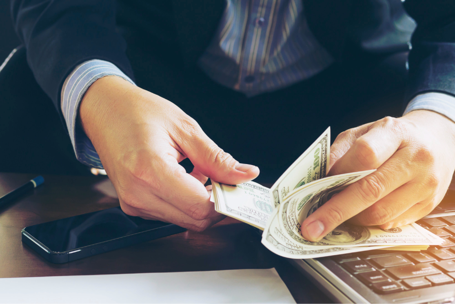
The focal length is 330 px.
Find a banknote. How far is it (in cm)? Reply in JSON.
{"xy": [303, 204], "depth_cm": 20.6}
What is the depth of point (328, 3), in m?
0.37
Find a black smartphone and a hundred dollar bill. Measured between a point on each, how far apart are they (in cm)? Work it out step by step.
Black smartphone: pixel (92, 234), depth ≈ 20.1 cm
Hundred dollar bill: pixel (345, 230), depth ≈ 21.9 cm
Offset in the image plane ≈ 16.0 cm
Depth offset = 21.9 - 20.1 = 1.8 cm
Straight-line distance = sqrt(offset in the image plane^2 + depth offset^2) = sqrt(16.0^2 + 1.8^2) = 16.1 cm
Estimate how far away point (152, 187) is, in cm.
19.9
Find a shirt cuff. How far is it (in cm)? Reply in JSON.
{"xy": [74, 100], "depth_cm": 25.5}
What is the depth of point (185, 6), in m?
0.37
